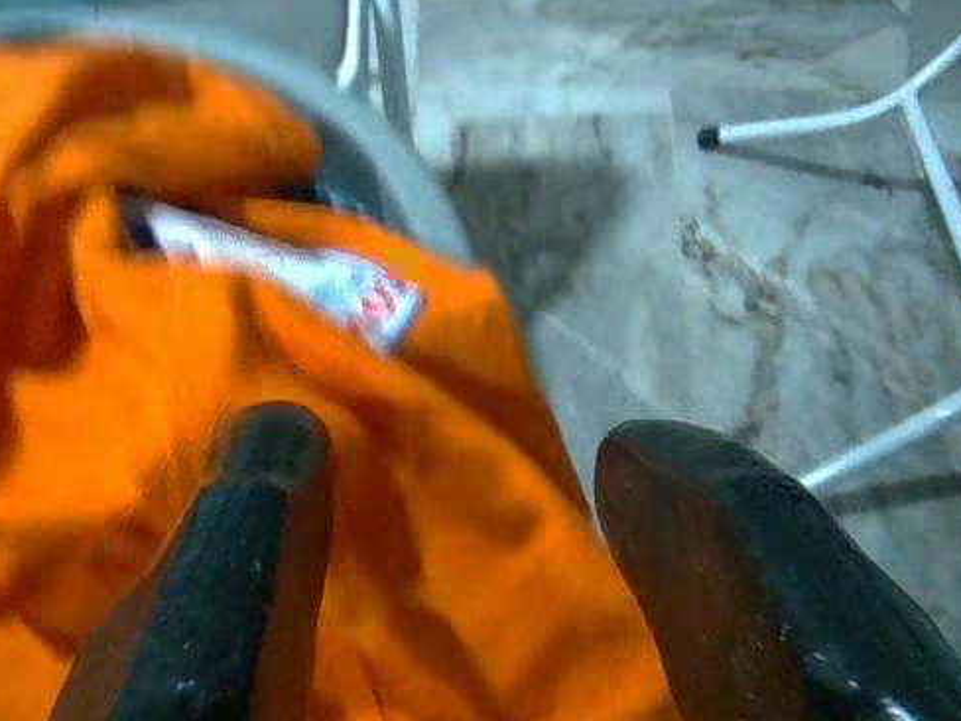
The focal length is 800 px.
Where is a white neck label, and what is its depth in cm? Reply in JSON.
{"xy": [312, 270], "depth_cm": 14.4}
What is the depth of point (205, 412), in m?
0.116
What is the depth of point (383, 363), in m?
0.130
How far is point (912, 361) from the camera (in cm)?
89.6
